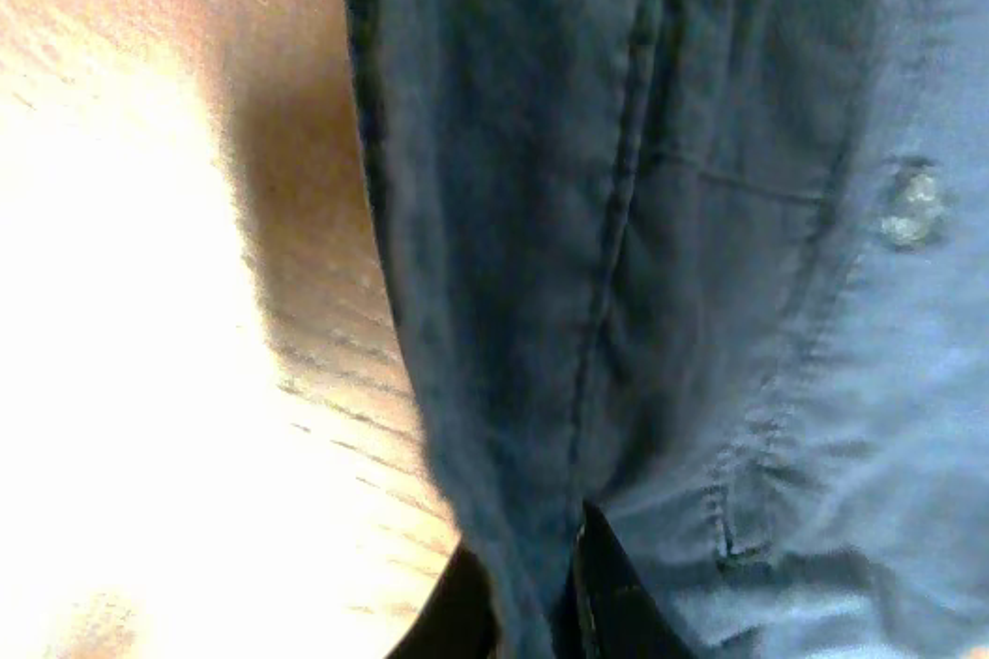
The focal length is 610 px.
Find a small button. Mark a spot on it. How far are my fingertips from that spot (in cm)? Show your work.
Where the fingertips would meet: pixel (534, 537), depth ≈ 9.5 cm
Small button: pixel (913, 219), depth ≈ 15.2 cm
Ahead = object depth - fingertip depth = 15.2 - 9.5 = 5.7 cm
Right of the fingertips ≈ 9.5 cm
Down from the fingertips ≈ -6.0 cm
Distance = √(ahead² + right² + down²) = √(5.7² + 9.5² + (-6.0)²) = 12.6 cm
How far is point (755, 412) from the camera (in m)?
0.16
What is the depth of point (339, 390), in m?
0.12
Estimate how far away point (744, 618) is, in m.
0.19
